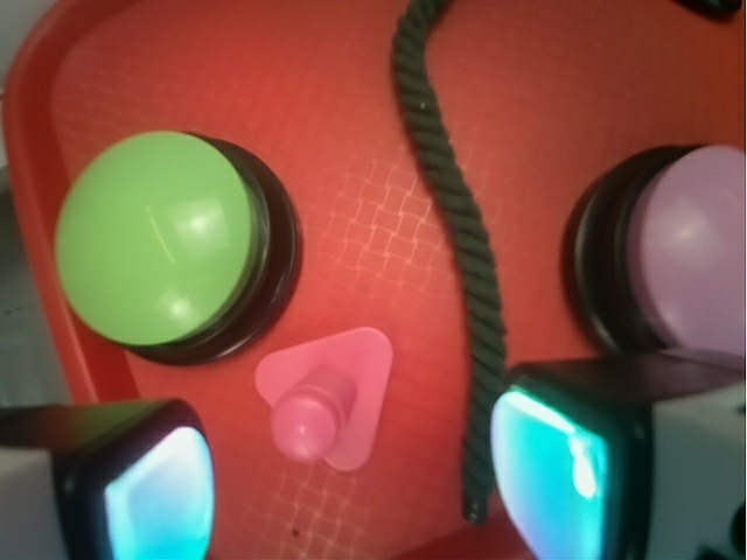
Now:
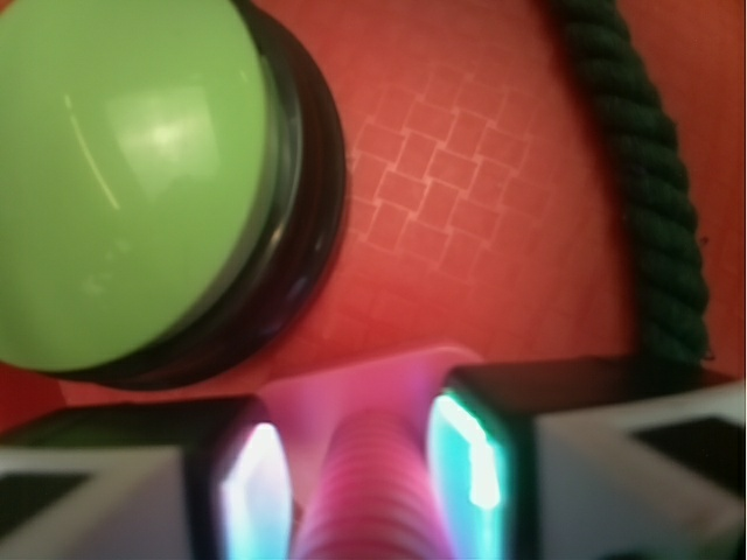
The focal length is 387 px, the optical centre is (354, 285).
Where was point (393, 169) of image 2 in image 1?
[330, 232]
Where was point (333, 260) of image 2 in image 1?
[294, 288]
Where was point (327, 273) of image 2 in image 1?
[291, 296]
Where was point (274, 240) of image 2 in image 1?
[256, 277]
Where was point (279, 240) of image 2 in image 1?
[259, 280]
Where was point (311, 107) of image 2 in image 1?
[276, 204]
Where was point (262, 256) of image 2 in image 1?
[249, 285]
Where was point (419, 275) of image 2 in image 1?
[346, 296]
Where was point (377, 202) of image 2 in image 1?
[320, 252]
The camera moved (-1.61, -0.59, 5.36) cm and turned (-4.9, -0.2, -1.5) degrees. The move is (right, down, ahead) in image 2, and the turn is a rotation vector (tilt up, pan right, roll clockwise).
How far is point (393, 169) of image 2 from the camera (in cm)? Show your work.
In image 1: (330, 232)
Lens distortion: small
With the camera's turn undone = (330, 232) rotated by (4.9, 0.2, 1.5) degrees = (333, 197)
Shift in x = 333 - 393 = -60 px
Pixels from centre = 333 - 354 = -21 px
Depth = (focal length * move right - pixels from centre * move ahead) / shift = (387 * (-1.61) - (-21) * 5.36) / (-60) = (-623.07 - (-112.56)) / (-60) = -510.51 / (-60) = 8.5 cm
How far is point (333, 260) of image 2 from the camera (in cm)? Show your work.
In image 1: (294, 288)
Lens distortion: small
With the camera's turn undone = (294, 288) rotated by (4.9, 0.2, 1.5) degrees = (296, 253)
Shift in x = 296 - 333 = -37 px
Pixels from centre = 296 - 354 = -58 px
Depth = (focal length * move right - pixels from centre * move ahead) / shift = (387 * (-1.61) - (-58) * 5.36) / (-37) = (-623.07 - (-310.88)) / (-37) = -312.19 / (-37) = 8.4 cm
